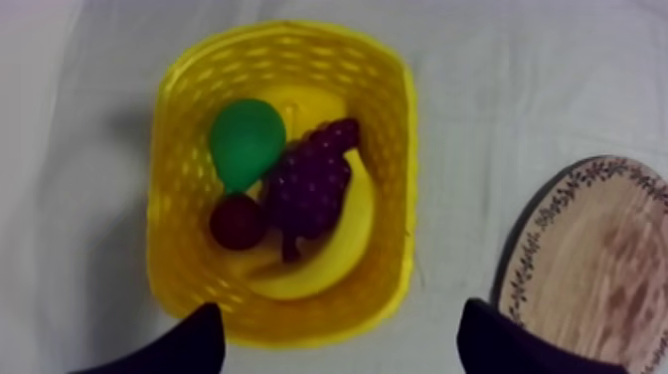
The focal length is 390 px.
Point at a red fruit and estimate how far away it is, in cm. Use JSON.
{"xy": [236, 221], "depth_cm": 32.1}
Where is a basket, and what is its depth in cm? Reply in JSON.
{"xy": [400, 149], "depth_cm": 27.2}
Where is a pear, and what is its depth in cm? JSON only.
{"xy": [246, 139], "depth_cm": 30.4}
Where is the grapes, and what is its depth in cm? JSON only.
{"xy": [311, 184], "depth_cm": 31.7}
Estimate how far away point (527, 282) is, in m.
0.377
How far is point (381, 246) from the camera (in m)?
0.294
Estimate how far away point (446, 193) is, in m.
0.382
